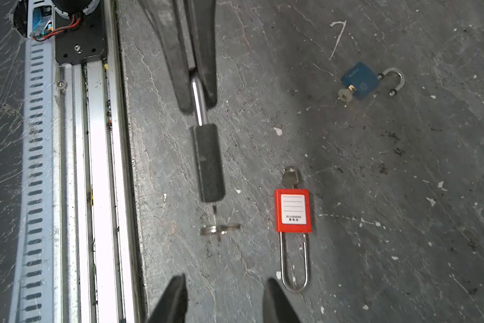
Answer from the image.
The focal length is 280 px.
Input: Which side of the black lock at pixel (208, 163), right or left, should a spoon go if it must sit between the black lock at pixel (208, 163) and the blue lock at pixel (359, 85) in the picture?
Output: Right
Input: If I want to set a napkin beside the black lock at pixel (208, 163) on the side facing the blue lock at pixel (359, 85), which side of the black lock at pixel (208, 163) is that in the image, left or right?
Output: Right
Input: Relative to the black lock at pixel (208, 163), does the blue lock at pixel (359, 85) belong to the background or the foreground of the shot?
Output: The background
